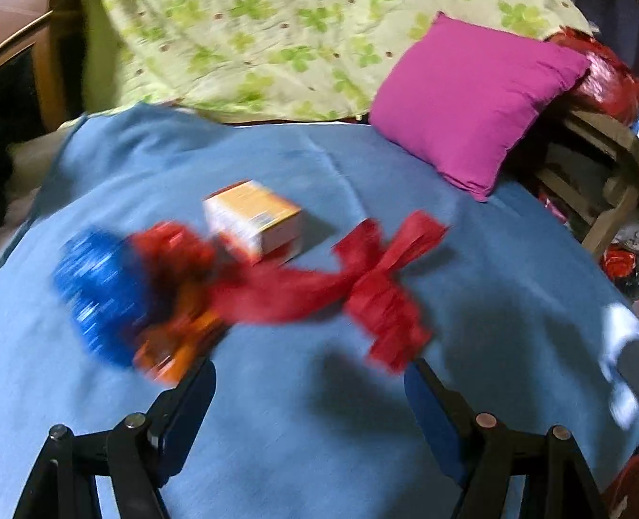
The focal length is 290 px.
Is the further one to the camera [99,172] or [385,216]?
[99,172]

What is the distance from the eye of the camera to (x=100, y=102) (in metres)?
0.64

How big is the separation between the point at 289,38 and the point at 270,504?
964mm

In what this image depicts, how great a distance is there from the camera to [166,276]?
0.626 ft

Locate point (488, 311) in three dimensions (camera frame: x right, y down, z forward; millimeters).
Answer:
(157, 45, 235)

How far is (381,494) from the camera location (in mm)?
123

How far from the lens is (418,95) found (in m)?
0.46

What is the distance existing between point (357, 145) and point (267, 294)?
413 millimetres

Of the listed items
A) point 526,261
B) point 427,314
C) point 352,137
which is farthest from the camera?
point 352,137

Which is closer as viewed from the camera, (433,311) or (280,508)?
(280,508)

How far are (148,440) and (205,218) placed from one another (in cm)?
27.1

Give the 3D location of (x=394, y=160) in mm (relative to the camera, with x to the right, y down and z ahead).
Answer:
(129, -171, 471)

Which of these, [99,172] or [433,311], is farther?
[99,172]

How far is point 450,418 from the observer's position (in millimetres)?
70

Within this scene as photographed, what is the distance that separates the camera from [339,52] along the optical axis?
0.72m

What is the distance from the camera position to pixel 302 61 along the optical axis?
69.2cm

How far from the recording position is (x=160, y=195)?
335 millimetres

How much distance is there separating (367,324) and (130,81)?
962 mm

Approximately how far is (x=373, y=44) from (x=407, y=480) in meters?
0.93

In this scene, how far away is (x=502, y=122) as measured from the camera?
349 mm

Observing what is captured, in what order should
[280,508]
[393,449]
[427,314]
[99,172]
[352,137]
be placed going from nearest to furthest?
[280,508]
[393,449]
[427,314]
[99,172]
[352,137]

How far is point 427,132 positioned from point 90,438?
21.69 inches

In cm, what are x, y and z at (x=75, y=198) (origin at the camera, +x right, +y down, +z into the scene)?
(-39.6, -11.2, 34.8)
